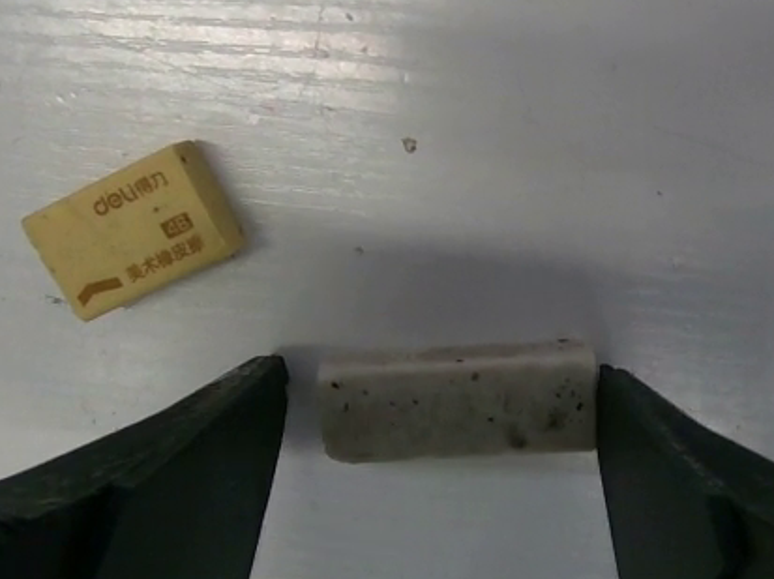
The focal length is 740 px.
<question>From this photo, how wide is the tan block at (x=135, y=229), in millimetres? Number only.</question>
<answer>21</answer>
<question>how far the white speckled block at (x=454, y=400) from the tan block at (x=135, y=229)
(in millimetres) Number only.</question>
<answer>67</answer>
<question>How long is the tan block at (x=135, y=229) in actual size, in millimetres? Number only.</question>
<answer>34</answer>
<question>What's the z-distance of the tan block at (x=135, y=229) from the camera, in millimetres? Number only.</question>
<answer>130</answer>
